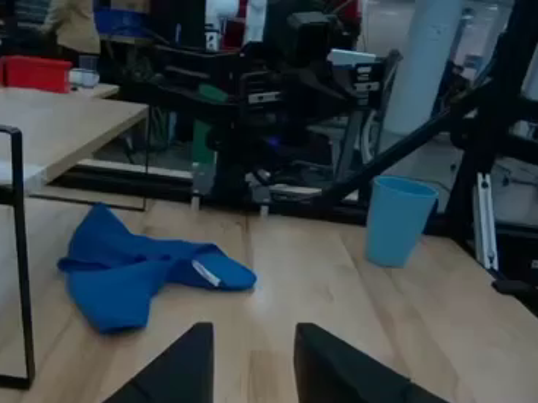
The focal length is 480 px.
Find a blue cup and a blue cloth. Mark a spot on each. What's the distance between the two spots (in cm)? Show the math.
Blue cup: pixel (402, 197), depth ≈ 57.0 cm
Blue cloth: pixel (120, 265), depth ≈ 49.4 cm
Gap in the image plane ≈ 33.4 cm
Depth gap = 57.0 - 49.4 = 7.6 cm
Total distance = √(gap in the image plane² + depth gap²) = √(33.4² + 7.6²) = 34.3 cm
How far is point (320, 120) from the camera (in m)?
0.529
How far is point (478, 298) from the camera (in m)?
0.559
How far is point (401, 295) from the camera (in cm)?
54.1
